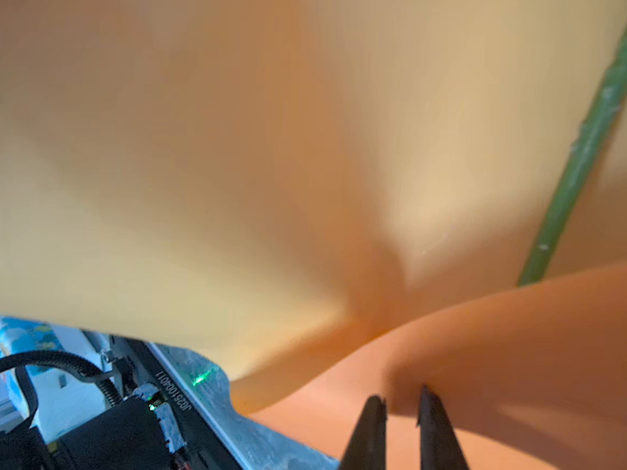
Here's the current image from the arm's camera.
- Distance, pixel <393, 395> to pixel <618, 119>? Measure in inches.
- About 3.3 inches, straight-line.
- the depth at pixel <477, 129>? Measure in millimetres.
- Approximately 75 millimetres.
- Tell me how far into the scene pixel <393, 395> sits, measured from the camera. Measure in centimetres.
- Its depth is about 10.2 centimetres.
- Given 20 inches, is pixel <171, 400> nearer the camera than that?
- Yes.
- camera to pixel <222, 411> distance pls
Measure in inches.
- Close to 11.3 inches.
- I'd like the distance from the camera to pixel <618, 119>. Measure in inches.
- Estimated at 2.3 inches.
